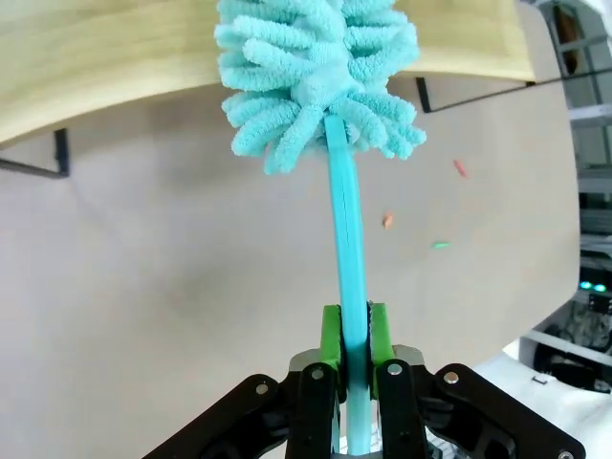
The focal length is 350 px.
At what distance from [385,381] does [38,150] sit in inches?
13.06

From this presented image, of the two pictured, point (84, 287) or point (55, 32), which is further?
point (84, 287)

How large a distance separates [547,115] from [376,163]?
41.0cm

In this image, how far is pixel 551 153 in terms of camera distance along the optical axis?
510mm

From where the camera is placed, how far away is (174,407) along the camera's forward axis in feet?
1.040

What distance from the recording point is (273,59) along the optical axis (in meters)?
0.110

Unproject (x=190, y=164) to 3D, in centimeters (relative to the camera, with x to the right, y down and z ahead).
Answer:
(-10.7, -6.4, 30.2)

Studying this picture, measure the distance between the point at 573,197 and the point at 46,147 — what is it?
84.0 centimetres

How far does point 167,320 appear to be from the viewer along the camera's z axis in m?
0.308

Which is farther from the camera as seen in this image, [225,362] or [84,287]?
[225,362]

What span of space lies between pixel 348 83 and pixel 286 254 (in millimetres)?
242

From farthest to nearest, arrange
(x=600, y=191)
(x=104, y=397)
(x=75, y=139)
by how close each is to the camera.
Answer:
(x=600, y=191)
(x=104, y=397)
(x=75, y=139)

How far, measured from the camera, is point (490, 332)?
1.582ft

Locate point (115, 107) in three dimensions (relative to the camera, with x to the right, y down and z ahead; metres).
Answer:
(-0.092, -0.061, 0.141)

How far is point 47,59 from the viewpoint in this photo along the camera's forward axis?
4.65 inches

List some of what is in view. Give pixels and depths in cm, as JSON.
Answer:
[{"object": "duster", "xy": [316, 77], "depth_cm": 11.4}]

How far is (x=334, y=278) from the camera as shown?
369 mm

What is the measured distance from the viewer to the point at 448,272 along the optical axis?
0.431 m
